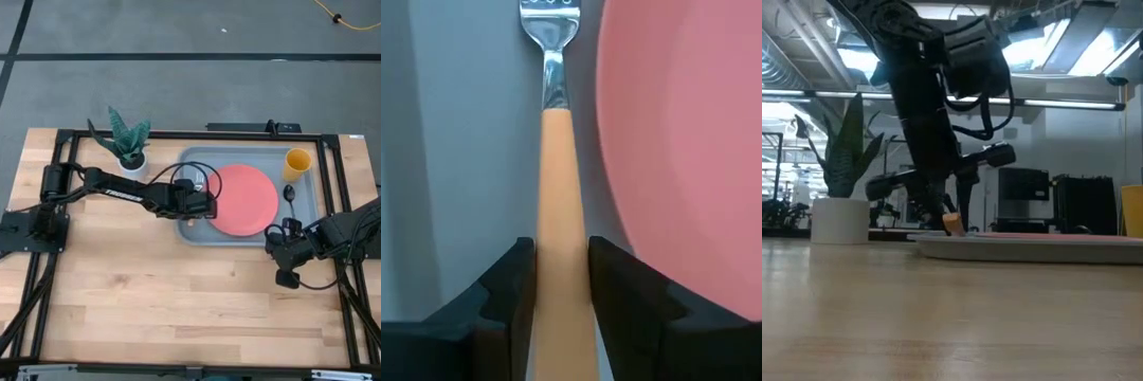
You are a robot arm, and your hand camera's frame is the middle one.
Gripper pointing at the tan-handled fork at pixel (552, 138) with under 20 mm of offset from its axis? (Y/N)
N
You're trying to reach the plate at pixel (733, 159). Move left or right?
My answer: right.
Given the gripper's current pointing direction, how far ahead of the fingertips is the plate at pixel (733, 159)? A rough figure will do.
6 cm in the pointing direction.
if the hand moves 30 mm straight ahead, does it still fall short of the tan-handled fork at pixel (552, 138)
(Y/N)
N
